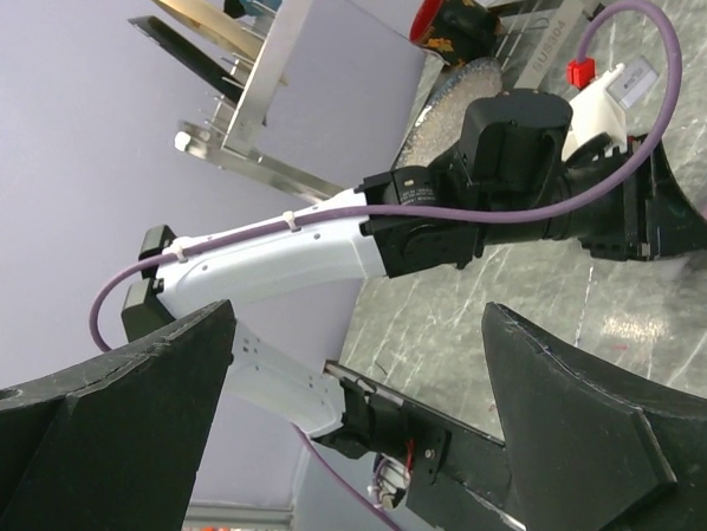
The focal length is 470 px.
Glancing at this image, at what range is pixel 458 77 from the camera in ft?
2.546

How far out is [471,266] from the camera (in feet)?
2.183

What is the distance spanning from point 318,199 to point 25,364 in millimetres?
525

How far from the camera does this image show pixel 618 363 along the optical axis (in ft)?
1.432

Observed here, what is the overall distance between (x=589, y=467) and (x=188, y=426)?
0.092 metres

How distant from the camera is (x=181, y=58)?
523 millimetres

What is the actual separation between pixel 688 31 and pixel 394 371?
0.581 metres

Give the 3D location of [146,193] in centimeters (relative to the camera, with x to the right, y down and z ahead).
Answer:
(-34.8, -12.1, 78.9)

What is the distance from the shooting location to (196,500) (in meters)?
0.828

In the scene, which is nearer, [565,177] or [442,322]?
[565,177]

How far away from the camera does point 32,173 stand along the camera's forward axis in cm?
72.0

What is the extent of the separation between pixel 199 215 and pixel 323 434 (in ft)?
1.492

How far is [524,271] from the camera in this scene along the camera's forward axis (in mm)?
573

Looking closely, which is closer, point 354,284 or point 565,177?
point 565,177

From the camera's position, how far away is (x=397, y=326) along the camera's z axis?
2.551 feet

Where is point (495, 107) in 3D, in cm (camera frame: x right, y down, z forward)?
(9.6, -10.6, 30.6)

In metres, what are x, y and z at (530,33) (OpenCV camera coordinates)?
(0.266, -0.348, 0.678)

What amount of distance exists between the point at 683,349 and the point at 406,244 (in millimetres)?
267

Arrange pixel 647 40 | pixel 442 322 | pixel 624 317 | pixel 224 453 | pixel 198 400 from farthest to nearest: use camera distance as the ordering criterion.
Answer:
1. pixel 224 453
2. pixel 442 322
3. pixel 647 40
4. pixel 624 317
5. pixel 198 400

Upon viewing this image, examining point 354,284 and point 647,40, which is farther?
point 354,284

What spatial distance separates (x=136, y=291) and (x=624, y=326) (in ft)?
1.456

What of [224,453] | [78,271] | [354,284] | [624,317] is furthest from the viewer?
[354,284]

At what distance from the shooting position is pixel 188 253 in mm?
384
